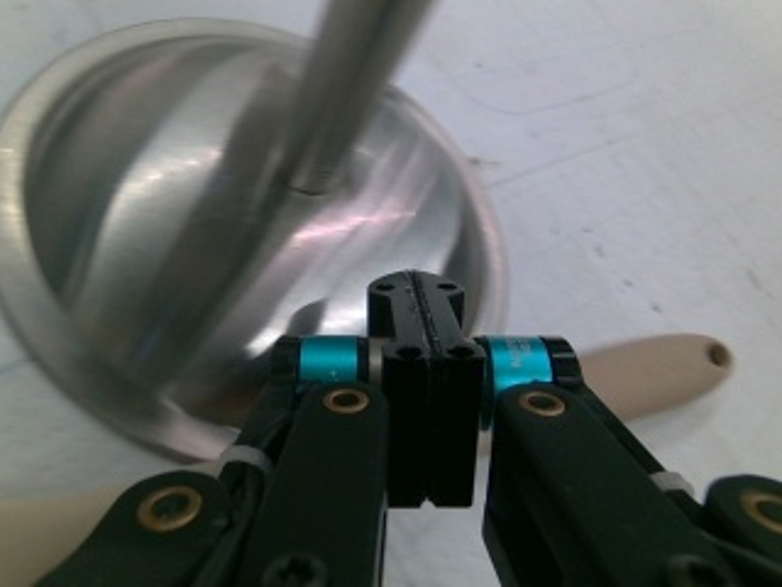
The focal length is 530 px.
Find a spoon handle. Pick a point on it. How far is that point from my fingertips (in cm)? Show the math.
Where the fingertips would meet: at (404, 328), depth ≈ 11.4 cm
Spoon handle: at (661, 363), depth ≈ 17.8 cm
Forward = object depth - fingertip depth = 17.8 - 11.4 = 6.4 cm
Right of the fingertips ≈ 9.2 cm
Down from the fingertips ≈ 1.6 cm
Straight-line distance = √(forward² + right² + down²) = √(6.4² + 9.2² + 1.6²) = 11.3 cm
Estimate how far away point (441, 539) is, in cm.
13.2
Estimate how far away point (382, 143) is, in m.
0.181
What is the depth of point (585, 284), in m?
0.193
